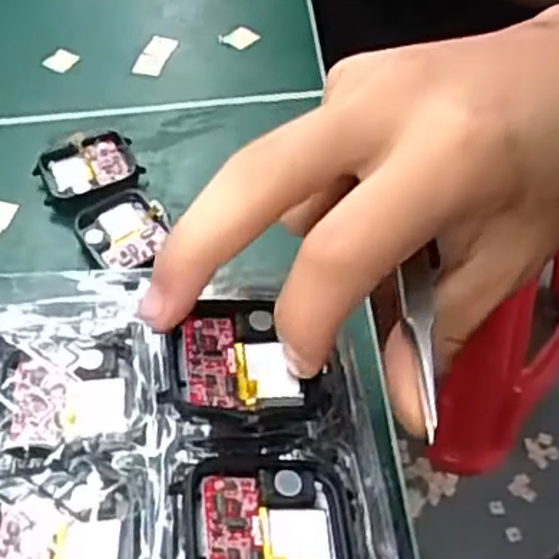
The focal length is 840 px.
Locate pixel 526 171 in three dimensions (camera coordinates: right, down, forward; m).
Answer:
(0.064, -0.028, 0.220)

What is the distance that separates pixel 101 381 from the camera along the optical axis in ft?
0.83

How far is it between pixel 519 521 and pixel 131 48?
794 millimetres

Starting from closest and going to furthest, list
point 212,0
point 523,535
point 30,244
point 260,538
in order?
point 260,538, point 30,244, point 212,0, point 523,535

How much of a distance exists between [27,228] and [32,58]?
126mm

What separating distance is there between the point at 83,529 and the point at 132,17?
345 mm

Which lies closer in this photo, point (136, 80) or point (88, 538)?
point (88, 538)

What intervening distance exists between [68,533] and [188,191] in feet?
0.67

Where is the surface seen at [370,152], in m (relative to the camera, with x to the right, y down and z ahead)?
(0.024, -0.033, 0.222)

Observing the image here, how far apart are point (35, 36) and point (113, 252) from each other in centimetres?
17.9

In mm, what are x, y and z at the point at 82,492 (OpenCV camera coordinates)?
(-55, 59, 229)

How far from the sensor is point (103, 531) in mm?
224

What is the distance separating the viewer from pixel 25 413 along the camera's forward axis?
0.24m

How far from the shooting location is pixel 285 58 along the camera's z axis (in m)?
0.46

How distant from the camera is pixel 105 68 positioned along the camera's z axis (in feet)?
1.49

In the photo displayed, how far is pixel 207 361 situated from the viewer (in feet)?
0.78

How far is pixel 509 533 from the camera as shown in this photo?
1022 mm

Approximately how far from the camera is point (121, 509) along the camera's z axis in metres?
0.23

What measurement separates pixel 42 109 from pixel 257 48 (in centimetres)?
12.2

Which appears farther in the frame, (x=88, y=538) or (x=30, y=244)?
(x=30, y=244)

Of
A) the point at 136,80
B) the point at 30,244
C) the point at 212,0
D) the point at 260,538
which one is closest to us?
the point at 260,538

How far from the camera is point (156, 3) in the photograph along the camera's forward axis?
0.49 meters

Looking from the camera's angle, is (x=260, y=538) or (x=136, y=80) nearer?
(x=260, y=538)
